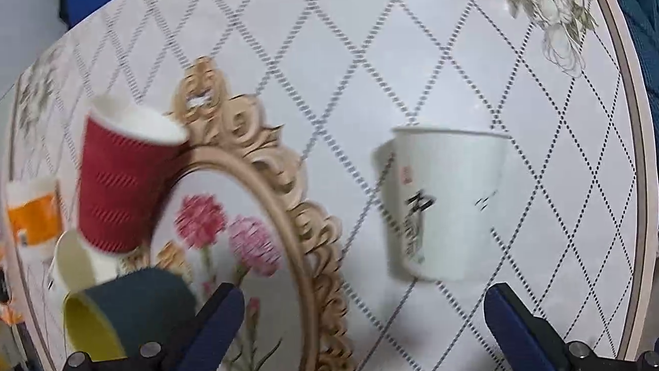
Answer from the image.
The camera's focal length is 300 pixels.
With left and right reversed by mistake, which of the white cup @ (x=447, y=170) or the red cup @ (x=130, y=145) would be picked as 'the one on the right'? The red cup
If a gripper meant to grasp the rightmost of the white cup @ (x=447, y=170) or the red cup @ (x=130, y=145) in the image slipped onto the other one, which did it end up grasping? The red cup
